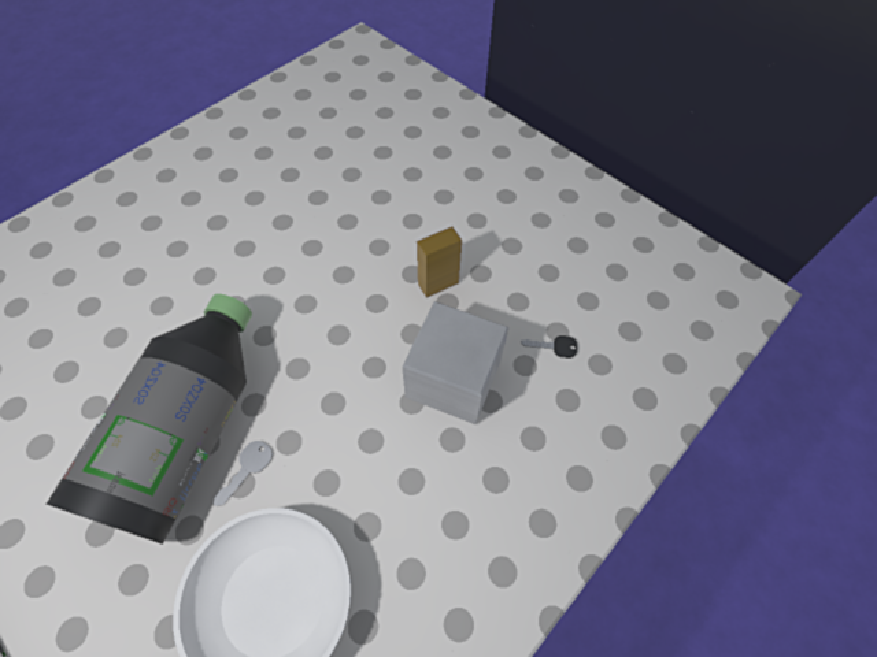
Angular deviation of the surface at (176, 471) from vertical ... 25°
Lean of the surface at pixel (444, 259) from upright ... 0°
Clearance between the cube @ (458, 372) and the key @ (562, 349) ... 2 cm
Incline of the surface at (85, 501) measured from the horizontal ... 4°
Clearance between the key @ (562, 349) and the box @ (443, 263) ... 7 cm
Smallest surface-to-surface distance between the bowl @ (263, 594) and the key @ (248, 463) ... 3 cm
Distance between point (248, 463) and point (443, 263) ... 20 cm
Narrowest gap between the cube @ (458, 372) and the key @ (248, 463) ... 10 cm
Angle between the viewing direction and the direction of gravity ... 30°
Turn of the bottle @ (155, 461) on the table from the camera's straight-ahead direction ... 15°
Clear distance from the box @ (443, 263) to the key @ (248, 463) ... 16 cm
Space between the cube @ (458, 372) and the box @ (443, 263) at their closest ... 4 cm
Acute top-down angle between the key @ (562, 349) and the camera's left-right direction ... 7°
